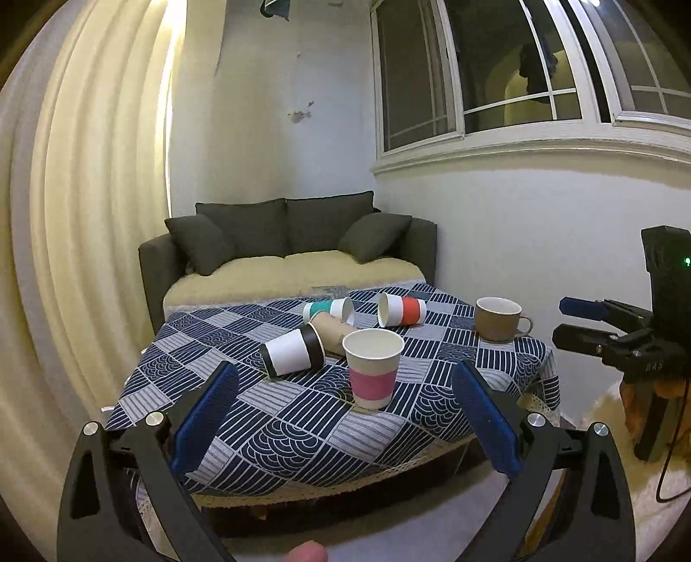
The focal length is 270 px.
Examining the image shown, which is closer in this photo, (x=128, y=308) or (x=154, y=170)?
(x=128, y=308)

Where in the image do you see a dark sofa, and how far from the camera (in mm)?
(285,251), 1494 mm

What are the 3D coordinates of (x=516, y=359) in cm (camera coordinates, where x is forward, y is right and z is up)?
(39.7, 30.3, -12.5)

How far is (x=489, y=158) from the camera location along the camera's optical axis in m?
0.806

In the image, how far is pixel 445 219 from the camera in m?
1.120

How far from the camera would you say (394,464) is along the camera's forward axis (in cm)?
31.8

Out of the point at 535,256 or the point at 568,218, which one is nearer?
the point at 568,218

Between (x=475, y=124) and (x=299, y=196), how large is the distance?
111.1cm

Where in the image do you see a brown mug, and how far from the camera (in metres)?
[499, 319], 0.445 metres

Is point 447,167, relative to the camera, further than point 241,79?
No

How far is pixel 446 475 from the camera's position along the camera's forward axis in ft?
1.812

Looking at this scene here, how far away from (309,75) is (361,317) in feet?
5.502

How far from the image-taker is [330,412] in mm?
320

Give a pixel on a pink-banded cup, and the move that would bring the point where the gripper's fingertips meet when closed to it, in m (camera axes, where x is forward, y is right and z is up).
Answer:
(374, 368), offset (0.165, 0.031, -0.054)

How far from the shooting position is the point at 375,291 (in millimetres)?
784

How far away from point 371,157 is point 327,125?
36.7 cm

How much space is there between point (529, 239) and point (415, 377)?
669 millimetres

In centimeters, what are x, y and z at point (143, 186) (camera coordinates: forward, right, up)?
(110.5, -115.6, 58.5)

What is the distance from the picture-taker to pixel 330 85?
1.398 meters

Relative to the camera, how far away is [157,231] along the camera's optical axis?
1.331 metres
